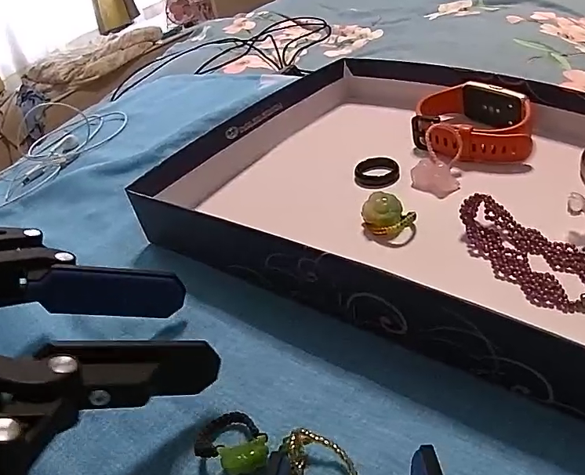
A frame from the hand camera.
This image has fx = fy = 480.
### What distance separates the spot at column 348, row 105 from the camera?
~32.8 centimetres

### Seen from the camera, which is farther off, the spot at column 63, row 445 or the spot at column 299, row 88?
the spot at column 299, row 88

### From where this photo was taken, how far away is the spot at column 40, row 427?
~9.6 centimetres

